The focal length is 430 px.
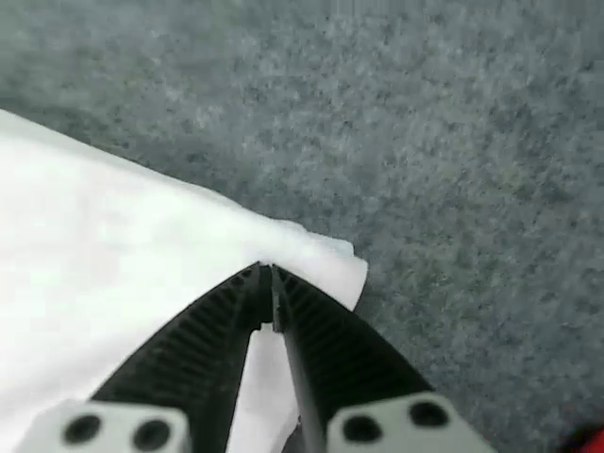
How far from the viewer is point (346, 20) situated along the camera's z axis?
0.137 m

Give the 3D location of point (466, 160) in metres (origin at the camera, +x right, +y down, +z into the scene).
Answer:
(0.059, -0.021, 0.148)

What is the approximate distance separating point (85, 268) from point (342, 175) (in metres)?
0.089

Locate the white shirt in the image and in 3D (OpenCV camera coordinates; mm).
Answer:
[114,245], at (-58, 8, 137)

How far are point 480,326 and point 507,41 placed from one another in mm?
100

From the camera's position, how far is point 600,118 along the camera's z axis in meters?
0.151

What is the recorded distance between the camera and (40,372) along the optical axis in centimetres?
14.1

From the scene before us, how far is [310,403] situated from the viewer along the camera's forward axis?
0.086 meters

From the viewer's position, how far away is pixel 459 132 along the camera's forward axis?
14.7cm

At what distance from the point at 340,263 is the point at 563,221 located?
0.086 meters

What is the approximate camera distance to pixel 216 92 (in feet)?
0.446

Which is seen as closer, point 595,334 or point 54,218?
point 54,218

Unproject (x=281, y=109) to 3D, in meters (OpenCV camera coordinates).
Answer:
(-0.005, -0.036, 0.139)

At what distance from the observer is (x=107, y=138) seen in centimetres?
13.5

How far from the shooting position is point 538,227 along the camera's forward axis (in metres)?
0.155

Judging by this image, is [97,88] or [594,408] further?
[594,408]

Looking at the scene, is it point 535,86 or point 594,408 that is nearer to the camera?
point 535,86

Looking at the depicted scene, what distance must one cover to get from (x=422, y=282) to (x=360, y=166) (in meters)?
0.048
